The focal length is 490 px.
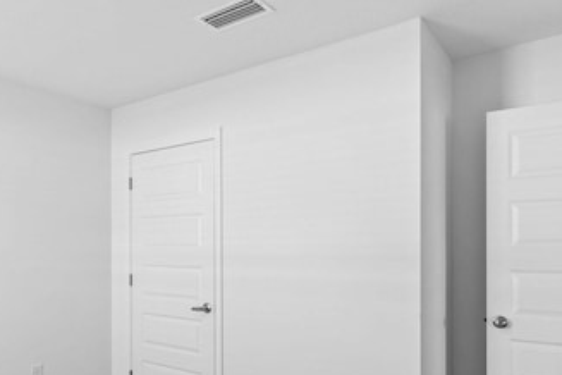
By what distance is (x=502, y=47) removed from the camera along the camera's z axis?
3.18 meters

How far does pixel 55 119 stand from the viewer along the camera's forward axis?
3451 mm

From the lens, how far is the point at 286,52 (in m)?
3.04

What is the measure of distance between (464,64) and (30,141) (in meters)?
2.83

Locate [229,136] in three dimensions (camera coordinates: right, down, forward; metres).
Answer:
(-0.35, -0.32, 3.27)

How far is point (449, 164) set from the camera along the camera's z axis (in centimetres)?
320

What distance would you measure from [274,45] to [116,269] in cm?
208

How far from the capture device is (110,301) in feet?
12.2

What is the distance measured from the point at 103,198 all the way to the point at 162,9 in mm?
1829

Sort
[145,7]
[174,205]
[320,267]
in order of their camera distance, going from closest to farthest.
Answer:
[145,7]
[320,267]
[174,205]

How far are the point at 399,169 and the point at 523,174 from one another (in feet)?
2.19

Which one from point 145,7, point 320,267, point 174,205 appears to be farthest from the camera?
point 174,205

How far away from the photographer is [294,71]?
3.07 meters

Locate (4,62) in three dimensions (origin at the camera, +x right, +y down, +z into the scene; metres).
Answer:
(-1.70, -0.77, 2.90)

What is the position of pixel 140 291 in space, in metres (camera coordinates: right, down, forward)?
(-1.09, 0.80, 3.61)

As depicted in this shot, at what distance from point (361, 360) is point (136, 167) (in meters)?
2.18

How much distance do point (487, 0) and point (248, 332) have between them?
212cm

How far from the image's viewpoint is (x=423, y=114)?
8.87 feet

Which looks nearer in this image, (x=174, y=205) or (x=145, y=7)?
(x=145, y=7)

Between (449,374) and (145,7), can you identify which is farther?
(449,374)

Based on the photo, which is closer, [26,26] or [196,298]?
[26,26]

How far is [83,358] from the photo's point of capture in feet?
11.3

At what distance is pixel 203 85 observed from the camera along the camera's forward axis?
3.44 metres
